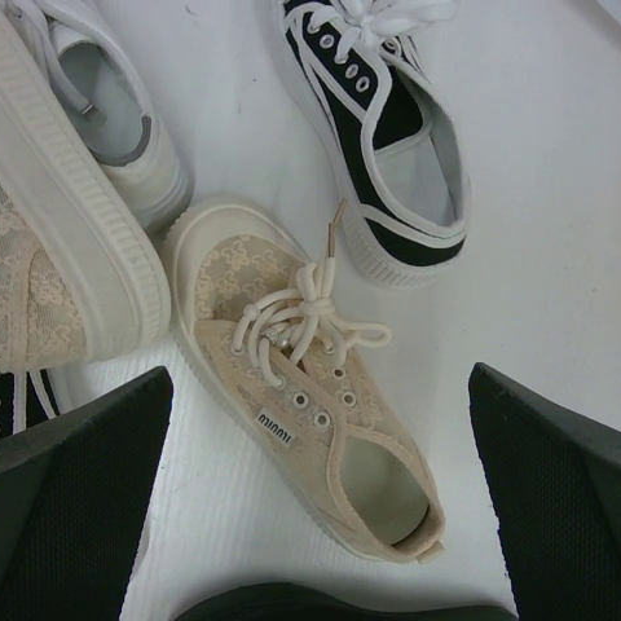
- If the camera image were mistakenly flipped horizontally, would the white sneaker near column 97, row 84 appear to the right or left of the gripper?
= right
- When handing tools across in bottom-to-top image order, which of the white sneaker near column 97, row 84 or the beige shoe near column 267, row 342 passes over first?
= the beige shoe
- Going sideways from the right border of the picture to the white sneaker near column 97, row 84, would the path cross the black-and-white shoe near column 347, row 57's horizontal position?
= yes
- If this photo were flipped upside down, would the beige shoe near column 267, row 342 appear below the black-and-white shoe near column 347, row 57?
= no
